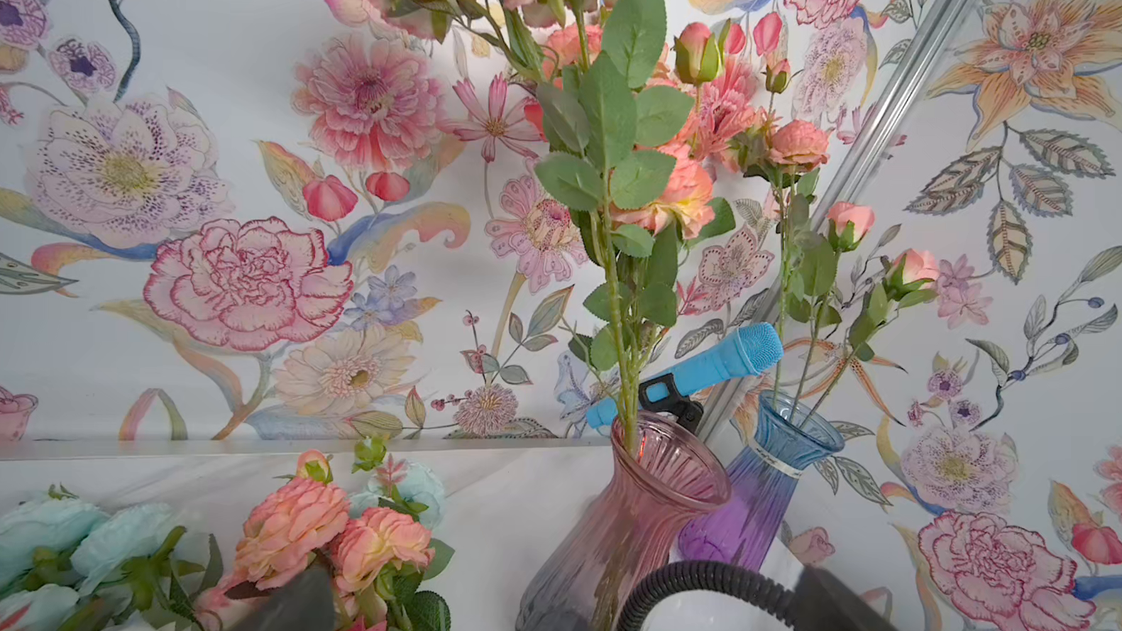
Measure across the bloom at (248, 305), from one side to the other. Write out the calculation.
Real size ≈ 11.9 cm
Edge pixels: (246, 222), (250, 351)
Size in pixels = √((250 − 246)² + (351 − 222)²) = 129 px
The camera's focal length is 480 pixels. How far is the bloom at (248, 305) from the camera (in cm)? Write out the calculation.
Depth = focal length × real size ÷ size in pixels = 480 × 11.9 ÷ 129 = 44.3 cm
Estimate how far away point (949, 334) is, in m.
0.658
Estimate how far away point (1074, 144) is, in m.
0.581
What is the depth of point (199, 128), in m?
0.369
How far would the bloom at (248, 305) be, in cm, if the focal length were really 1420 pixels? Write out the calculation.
Depth = focal length × real size ÷ size in pixels = 1420 × 11.9 ÷ 129 = 131.0 cm
